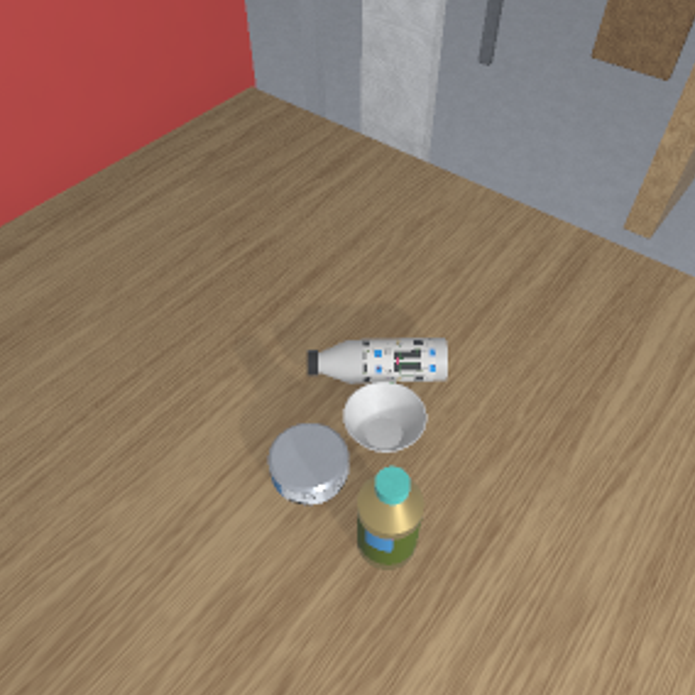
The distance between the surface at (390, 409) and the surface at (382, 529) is 19.8 centimetres.
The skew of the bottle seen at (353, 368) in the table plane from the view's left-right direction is 2 degrees.
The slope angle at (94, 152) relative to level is 90 degrees.
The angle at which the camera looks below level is 50 degrees.
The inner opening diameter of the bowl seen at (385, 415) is 8.9 centimetres.
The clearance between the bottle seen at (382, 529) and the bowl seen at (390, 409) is 5.1 centimetres.
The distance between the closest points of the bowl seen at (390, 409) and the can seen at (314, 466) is 0.9 centimetres.
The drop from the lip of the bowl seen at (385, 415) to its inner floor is 3.6 centimetres.
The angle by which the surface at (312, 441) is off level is 0 degrees.
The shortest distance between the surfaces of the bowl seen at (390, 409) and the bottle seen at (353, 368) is 1.7 centimetres.
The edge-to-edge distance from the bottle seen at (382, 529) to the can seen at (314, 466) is 4.1 centimetres.
